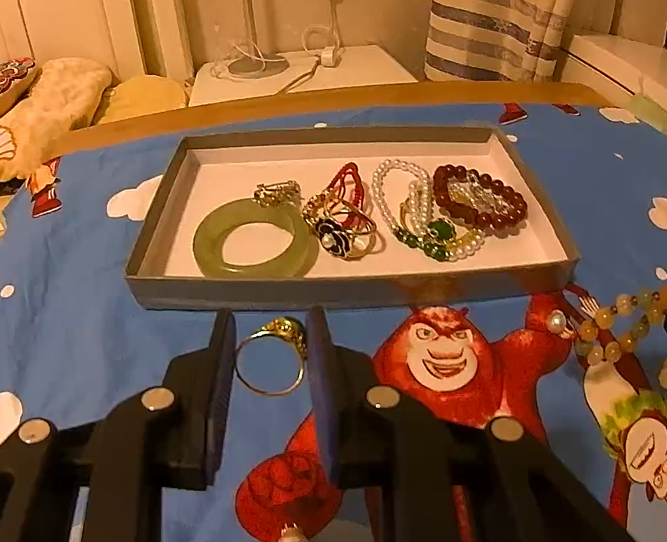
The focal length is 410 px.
[request] Who's closer to the camera, point 491,305 or point 431,472?
(1) point 491,305
(2) point 431,472
[reply] 2
[request] Please report the distance between the lens and point 118,43.
(1) 130 cm
(2) 83 cm
[reply] 2
[request] Please tell me the depth of point 515,276 as seen from the camera.
(1) 35 cm
(2) 24 cm
(3) 11 cm
(4) 16 cm
[reply] 2
[request] Of point 102,185 and point 308,114, which has the smaller depth?
(1) point 308,114
(2) point 102,185
[reply] 2
[request] Depth reading at point 300,509?
(1) 34 cm
(2) 17 cm
(3) 138 cm
(4) 69 cm
[reply] 2
